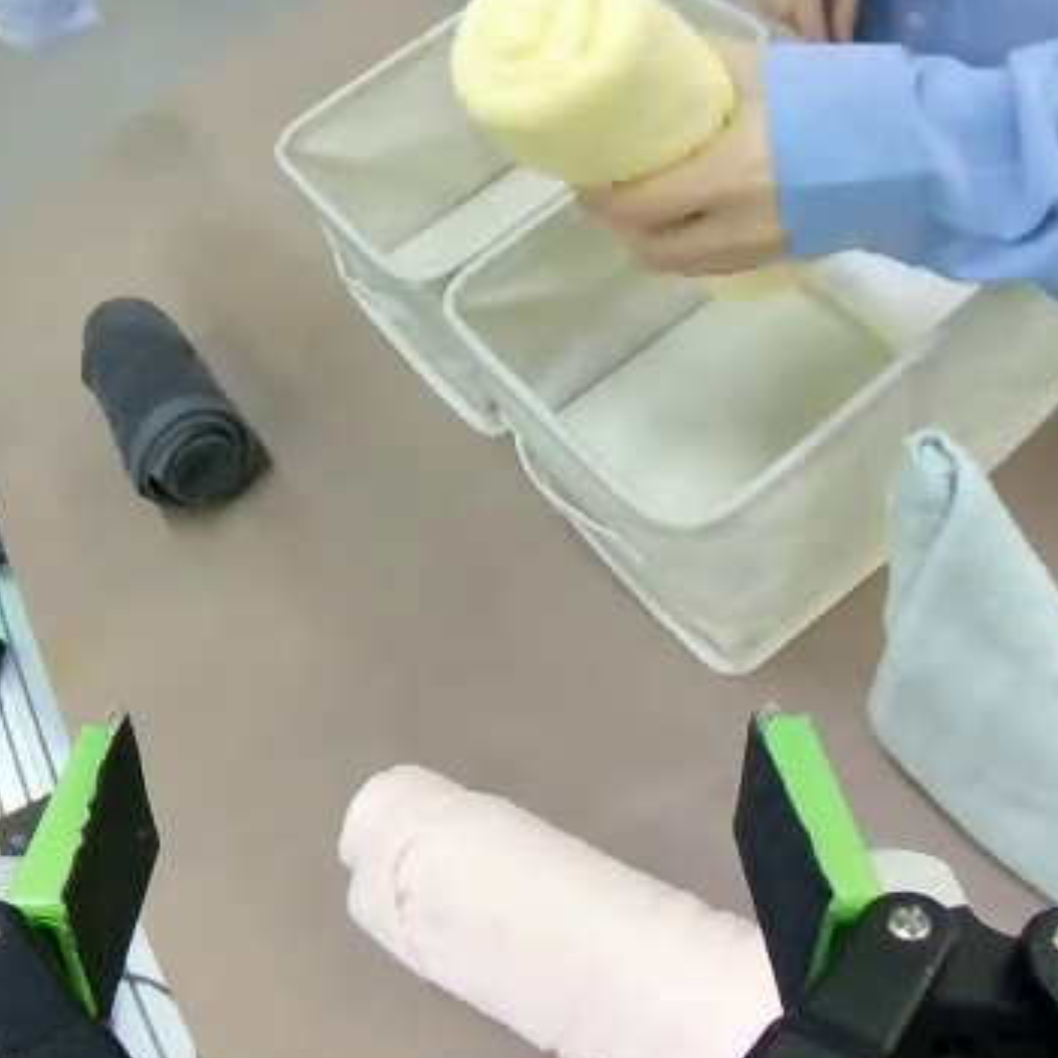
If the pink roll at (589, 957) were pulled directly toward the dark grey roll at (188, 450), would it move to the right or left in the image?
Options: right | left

left

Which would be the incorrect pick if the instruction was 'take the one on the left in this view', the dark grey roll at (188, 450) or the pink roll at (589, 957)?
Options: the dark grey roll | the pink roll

the pink roll

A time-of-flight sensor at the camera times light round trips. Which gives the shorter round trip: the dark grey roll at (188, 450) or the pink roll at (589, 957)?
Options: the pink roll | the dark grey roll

the pink roll

